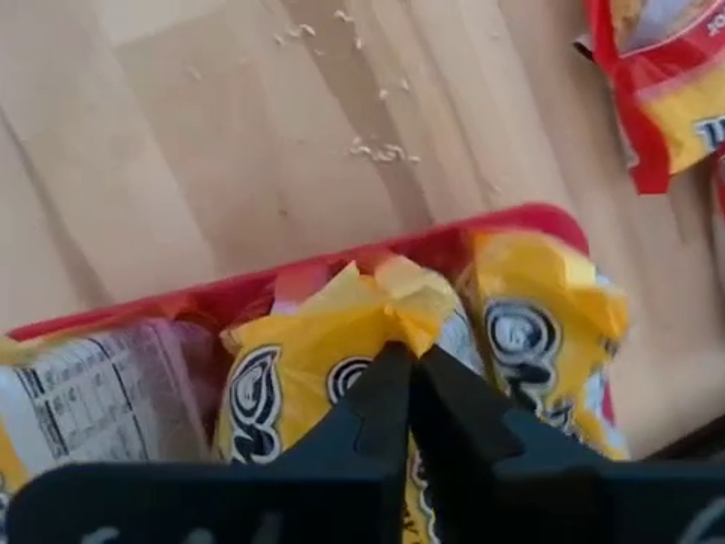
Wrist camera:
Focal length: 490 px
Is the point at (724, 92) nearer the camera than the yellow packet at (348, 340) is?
no
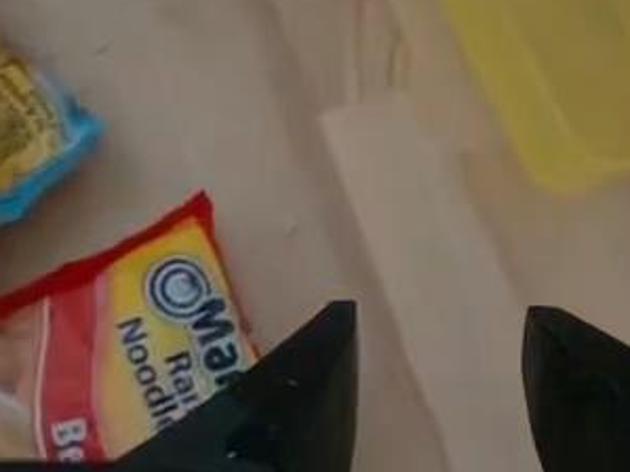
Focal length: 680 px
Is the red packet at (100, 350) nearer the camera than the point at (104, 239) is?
yes
